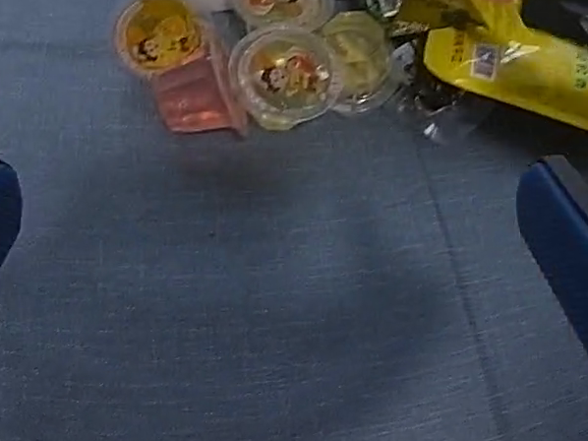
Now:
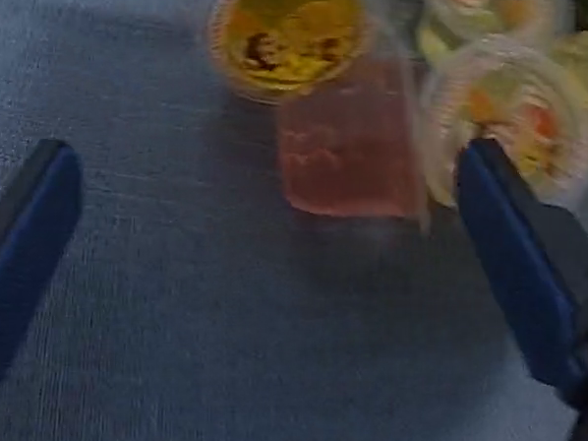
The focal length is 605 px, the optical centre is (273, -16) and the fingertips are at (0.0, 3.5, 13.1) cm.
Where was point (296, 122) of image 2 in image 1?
[166, 86]
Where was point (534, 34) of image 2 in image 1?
[304, 20]
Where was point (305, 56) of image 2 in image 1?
[171, 49]
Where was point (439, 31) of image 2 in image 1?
[244, 25]
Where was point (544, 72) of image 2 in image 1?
[306, 39]
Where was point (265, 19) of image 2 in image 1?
[146, 31]
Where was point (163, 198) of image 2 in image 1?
[100, 138]
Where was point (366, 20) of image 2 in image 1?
[203, 25]
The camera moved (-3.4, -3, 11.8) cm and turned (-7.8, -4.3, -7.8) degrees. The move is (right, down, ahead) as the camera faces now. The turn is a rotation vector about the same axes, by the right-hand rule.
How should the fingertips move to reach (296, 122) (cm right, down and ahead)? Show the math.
In image 1: (166, 86)
Lens distortion: small
With the camera's turn undone = (166, 86) rotated by (7.8, 4.3, 7.8) degrees = (206, -10)
Shift in y = -10 − 122 = -132 px
Pixels from centre = -10 − (-16) = 6 px
Depth = (focal length × move down − pixels from centre × move ahead) / shift = (605 × (-3) − 6 × 11.8) / (-132) = (-1815 − 70.8) / (-132) = -1885.8 / (-132) = 14.3 cm
Right of the camera = (x − centre x) × depth / focal length = (296 − 273) × 14.3 / 605 = 0.5 cm
Down from the camera = (y − centre y) × depth / focal length = (122 − (-16)) × 14.3 / 605 = 3.3 cm
From the fingertips = (right, down, depth) − fingertips = (0.5, 3.3, 14.3) − (0.0, 3.5, 13.1) = (0.5, -0.2, 1.2) cm
Between the fingers? maybe
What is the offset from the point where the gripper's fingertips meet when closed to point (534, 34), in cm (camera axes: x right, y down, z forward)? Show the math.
In image 1: (304, 20)
Lens distortion: too large to triangulate
Depth ≈ 14.7 cm
Right of the camera ≈ 6.8 cm
Down from the camera ≈ 1.3 cm
From the fingertips = (right, down, depth) − fingertips = (6.8, 1.3, 14.7) − (0.0, 3.5, 13.1) = (6.8, -2.2, 1.6) cm
Between the fingers? no
